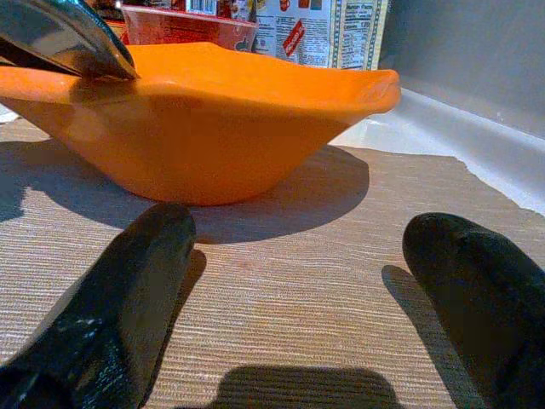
**I want to know how far the surface at 387,152 is from the camera. Use metres. Format: JSON**
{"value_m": 0.279}

**Of the two, the surface at 520,375 and the surface at 353,198, which is closest to the camera? Format: JSON**
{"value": "surface at 520,375"}

**Estimate, in the real 3D scene, the distance from the surface at 83,77 to the surface at 353,198. Use metres. Format: JSON**
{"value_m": 0.140}

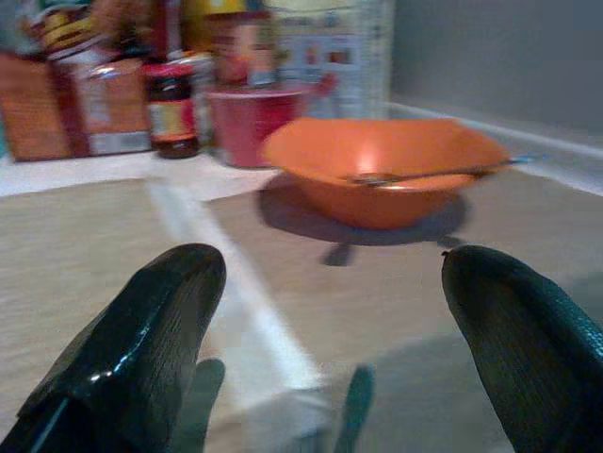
**I want to know how far the surface at 229,156 is from the camera. Use metres. Format: JSON**
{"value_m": 0.450}

**Of the two, the surface at 268,251 and the surface at 341,310, which is closest to the camera? Format: JSON**
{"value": "surface at 341,310"}

**Estimate, in the real 3D scene, the distance from the surface at 352,237 to the surface at 17,19. Use metres. Format: JSON**
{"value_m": 0.469}

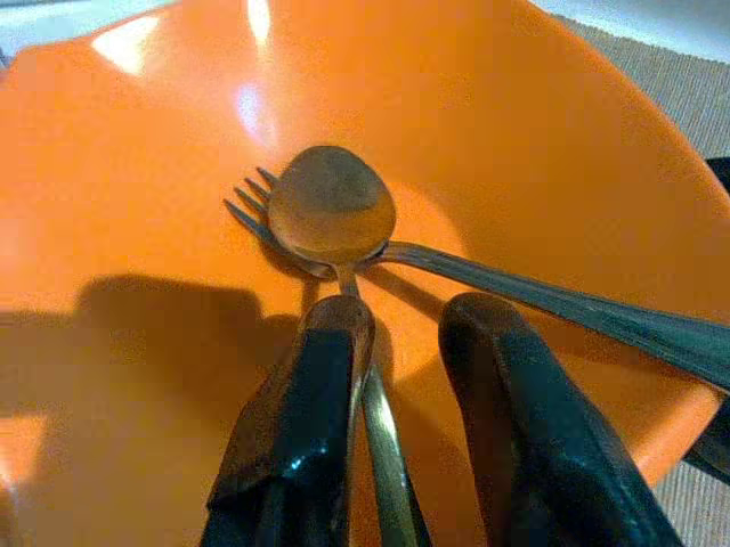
**I want to know how far the spoon at 331,206 is from the camera. Use metres. Format: JSON**
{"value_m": 0.155}

**Of the two, the surface at 242,450 and the surface at 465,272, which is closest to the camera? Format: JSON**
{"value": "surface at 242,450"}

**Estimate, in the real 3D scene, the distance from the spoon at 331,206 to the fork at 548,298. Use metres. Format: JSON**
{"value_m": 0.075}

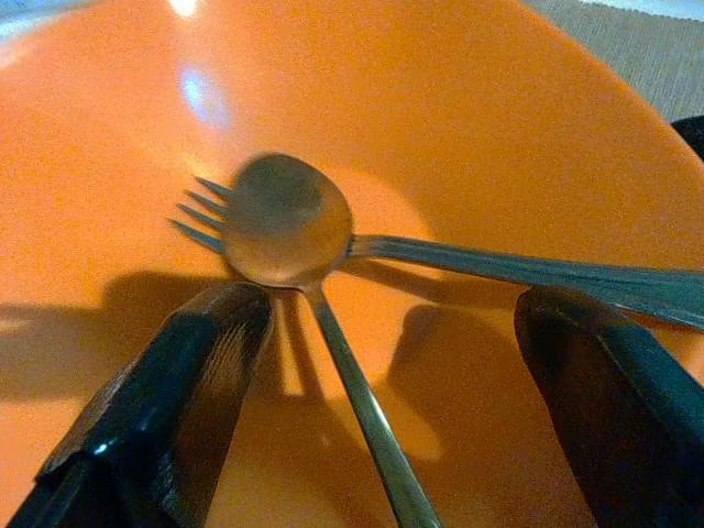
**I want to know how far the spoon at 288,218 is from the camera. Use metres. Format: JSON**
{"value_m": 0.141}

**Of the two, the surface at 564,365 and the surface at 559,241, which is closest to the camera? Format: JSON**
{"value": "surface at 564,365"}

**Estimate, in the real 3D scene, the distance from the surface at 564,365 to the spoon at 288,218. Use metres. Format: JSON**
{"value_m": 0.090}

